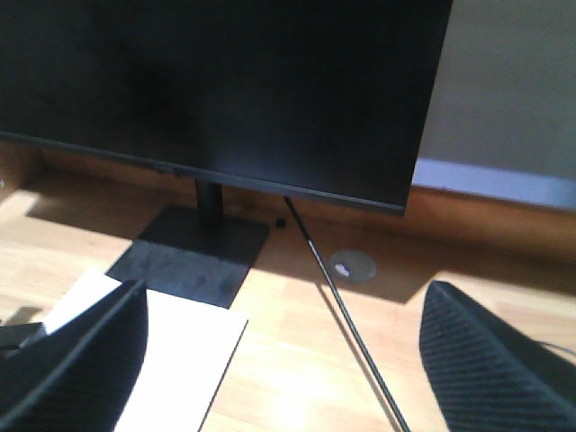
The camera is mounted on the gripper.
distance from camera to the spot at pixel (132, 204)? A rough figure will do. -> 70 centimetres.
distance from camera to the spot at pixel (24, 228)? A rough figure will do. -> 64 centimetres.
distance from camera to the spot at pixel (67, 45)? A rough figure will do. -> 47 centimetres.
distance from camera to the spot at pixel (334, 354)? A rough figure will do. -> 48 centimetres.
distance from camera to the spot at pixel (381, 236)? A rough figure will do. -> 65 centimetres.
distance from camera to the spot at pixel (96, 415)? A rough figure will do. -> 9 centimetres.
